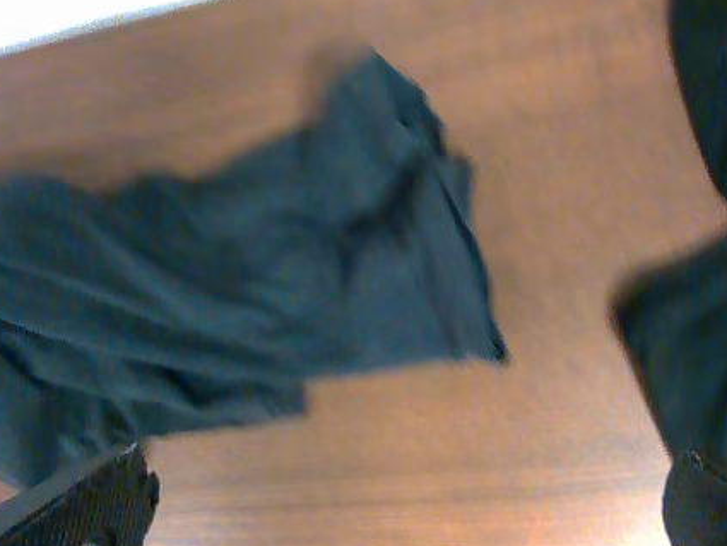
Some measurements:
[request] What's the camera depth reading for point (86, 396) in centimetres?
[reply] 41.5 centimetres
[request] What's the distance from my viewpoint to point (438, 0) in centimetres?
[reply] 40.6 centimetres
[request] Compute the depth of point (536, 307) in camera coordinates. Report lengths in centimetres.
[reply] 36.3 centimetres
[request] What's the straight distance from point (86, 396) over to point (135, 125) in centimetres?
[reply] 21.1 centimetres
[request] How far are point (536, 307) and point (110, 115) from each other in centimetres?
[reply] 36.7 centimetres
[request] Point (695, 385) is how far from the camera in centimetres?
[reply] 32.4 centimetres
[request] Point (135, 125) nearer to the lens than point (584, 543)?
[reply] no
